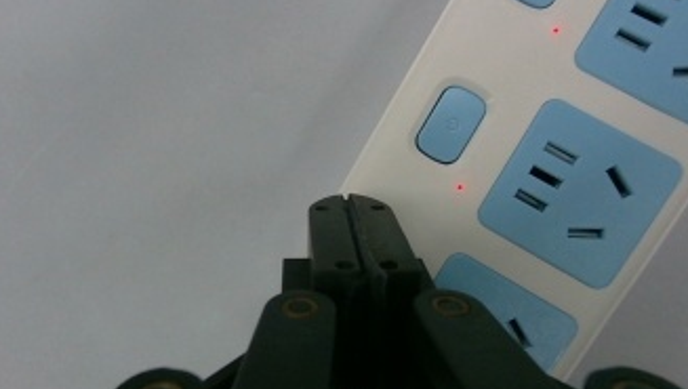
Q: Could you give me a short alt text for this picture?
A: Black robot gripper over a white and blue power strip
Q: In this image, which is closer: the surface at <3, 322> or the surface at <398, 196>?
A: the surface at <398, 196>
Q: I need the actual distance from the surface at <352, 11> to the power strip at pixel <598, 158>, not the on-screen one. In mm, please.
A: 83 millimeters
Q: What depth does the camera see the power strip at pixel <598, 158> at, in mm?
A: 111 millimeters
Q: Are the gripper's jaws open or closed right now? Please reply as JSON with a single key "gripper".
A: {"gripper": "closed"}
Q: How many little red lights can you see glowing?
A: Two little red lights are glowing.
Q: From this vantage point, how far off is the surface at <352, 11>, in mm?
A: 145 millimeters
